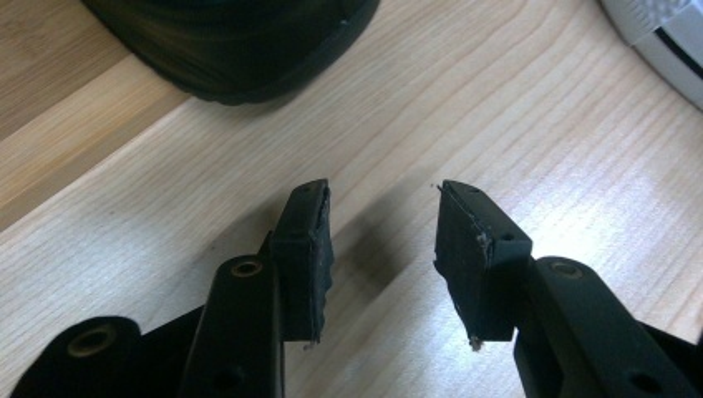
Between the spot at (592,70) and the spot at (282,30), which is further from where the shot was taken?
spot at (592,70)
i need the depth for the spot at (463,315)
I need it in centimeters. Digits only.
8.5
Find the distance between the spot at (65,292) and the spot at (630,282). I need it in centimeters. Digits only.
19.5
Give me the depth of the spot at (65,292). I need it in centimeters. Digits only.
11.9
